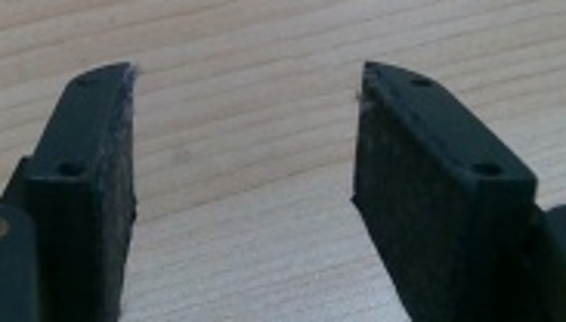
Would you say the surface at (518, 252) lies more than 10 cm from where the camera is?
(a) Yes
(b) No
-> (b)
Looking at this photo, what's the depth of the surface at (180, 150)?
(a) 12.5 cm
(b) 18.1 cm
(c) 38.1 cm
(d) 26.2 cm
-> (b)
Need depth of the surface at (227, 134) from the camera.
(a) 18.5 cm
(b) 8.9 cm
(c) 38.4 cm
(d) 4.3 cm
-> (a)
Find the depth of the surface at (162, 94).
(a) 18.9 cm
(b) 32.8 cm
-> (a)
